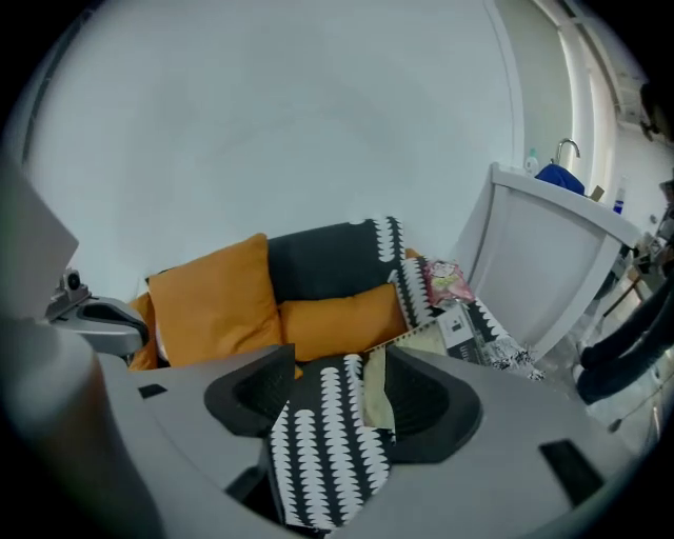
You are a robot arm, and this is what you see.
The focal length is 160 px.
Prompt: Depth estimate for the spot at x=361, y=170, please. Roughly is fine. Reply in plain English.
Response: From where the picture was taken, the spot at x=361, y=170 is about 15 inches away.

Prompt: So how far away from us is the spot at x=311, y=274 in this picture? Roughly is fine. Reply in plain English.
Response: Measured from the camera, the spot at x=311, y=274 is 18 inches away.

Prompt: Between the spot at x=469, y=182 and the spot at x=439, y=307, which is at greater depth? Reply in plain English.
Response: Between the spot at x=469, y=182 and the spot at x=439, y=307, the more distant from the lens is the spot at x=469, y=182.

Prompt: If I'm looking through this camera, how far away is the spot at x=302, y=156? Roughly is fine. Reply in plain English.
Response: The range from the camera to the spot at x=302, y=156 is 14 inches.

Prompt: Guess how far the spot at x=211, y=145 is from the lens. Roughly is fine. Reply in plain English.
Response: The range from the camera to the spot at x=211, y=145 is 12 inches.

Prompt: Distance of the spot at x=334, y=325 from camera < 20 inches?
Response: yes

